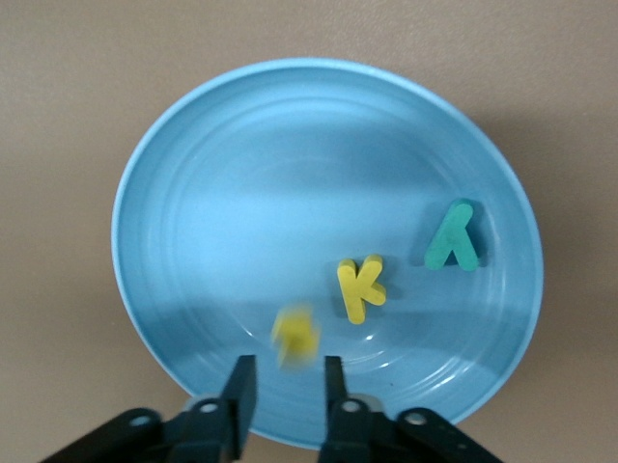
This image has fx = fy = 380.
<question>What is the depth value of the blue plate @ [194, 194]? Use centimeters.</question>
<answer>The blue plate @ [194, 194] sits about 18.0 centimeters away.</answer>
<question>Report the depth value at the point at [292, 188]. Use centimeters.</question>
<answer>17.5 centimeters, roughly.</answer>
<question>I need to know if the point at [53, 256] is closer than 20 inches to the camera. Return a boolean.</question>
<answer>True</answer>
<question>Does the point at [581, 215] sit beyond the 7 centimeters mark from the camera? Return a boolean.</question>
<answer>True</answer>
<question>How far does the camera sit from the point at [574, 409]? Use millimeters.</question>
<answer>Maybe 198 millimeters.</answer>
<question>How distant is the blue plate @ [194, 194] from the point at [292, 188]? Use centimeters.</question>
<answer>Just about 4.8 centimeters.</answer>
